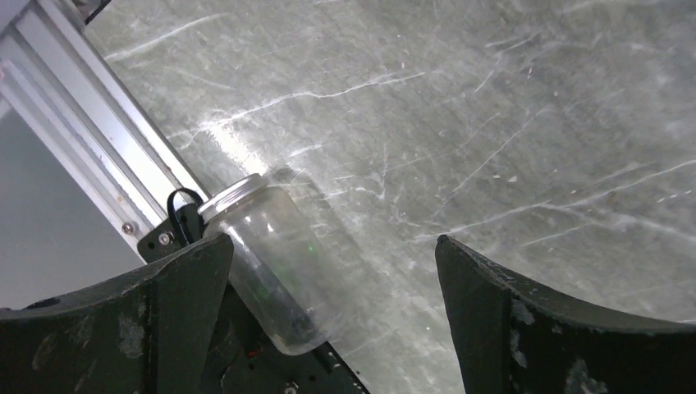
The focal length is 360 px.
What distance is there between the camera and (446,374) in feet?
1.042

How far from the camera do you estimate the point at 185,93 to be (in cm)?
29.3

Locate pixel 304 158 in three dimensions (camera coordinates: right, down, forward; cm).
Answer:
(-3.6, -3.4, 29.4)

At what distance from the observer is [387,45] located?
0.273 meters

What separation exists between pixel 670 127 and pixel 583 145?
6.3 cm

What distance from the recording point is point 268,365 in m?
0.320

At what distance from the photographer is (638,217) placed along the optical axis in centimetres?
28.0

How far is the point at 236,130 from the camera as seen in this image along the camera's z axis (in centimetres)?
29.5

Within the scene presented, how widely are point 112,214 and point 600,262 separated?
420mm

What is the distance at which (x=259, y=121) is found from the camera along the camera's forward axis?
0.958 feet

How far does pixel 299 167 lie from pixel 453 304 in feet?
0.649

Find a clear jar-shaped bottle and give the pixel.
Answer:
(263,247)

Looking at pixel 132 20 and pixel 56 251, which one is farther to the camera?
pixel 56 251

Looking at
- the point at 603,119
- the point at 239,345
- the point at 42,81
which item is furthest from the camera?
the point at 42,81

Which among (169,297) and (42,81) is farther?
(42,81)

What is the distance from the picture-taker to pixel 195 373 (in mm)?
115

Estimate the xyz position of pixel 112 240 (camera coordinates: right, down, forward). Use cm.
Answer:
(-21.3, 3.8, 31.9)

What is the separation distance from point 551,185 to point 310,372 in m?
0.261
